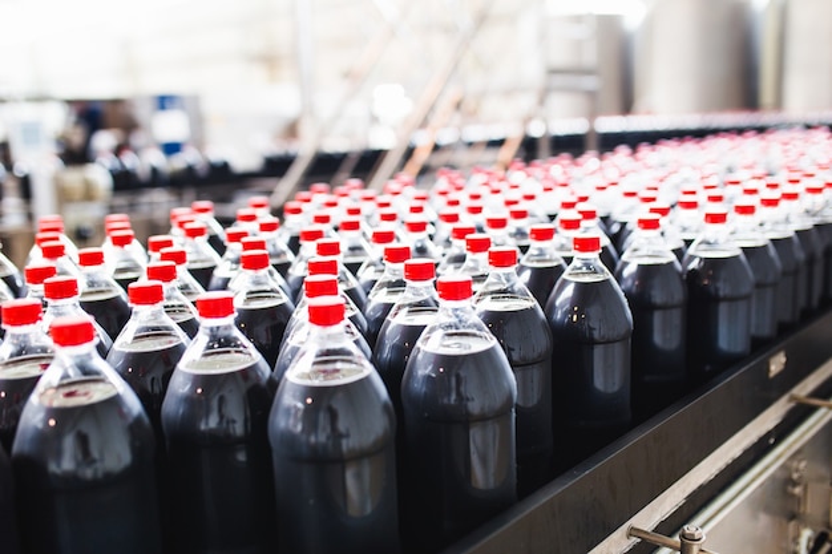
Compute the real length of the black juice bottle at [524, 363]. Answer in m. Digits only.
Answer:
0.26
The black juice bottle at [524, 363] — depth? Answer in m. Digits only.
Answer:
1.39
